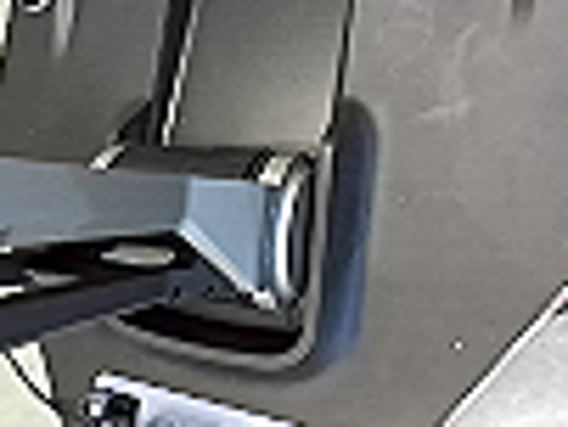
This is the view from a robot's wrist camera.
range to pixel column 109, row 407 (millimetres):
469
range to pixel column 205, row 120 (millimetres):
503
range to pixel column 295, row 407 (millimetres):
402
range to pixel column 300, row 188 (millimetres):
361
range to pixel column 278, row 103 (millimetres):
474
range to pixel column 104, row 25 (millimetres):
527
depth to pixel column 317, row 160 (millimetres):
377
